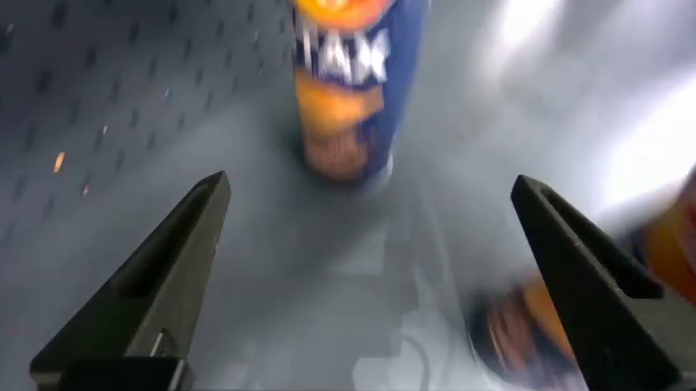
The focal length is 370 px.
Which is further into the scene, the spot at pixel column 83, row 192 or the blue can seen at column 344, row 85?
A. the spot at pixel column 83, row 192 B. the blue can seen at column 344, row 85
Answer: A
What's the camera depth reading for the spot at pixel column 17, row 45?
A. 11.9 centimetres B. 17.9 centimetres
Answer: B
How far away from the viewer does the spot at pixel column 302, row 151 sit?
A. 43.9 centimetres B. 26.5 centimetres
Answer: B
